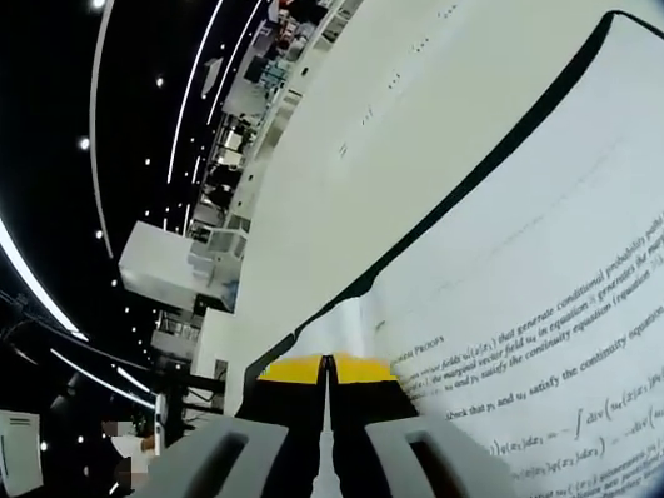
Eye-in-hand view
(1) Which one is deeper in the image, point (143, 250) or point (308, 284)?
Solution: Point (143, 250) is further.
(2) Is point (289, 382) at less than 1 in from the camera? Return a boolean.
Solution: false
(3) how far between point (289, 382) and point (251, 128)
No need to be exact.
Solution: Best guess: 223 in.
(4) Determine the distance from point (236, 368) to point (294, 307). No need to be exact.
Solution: ~10 in
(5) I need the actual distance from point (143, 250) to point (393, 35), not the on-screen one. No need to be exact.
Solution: Roughly 187 in in a straight line.
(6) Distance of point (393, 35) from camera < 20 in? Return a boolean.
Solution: true
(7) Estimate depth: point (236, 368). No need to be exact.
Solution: That's 16 in.
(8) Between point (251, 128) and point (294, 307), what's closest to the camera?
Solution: Point (294, 307), I think.
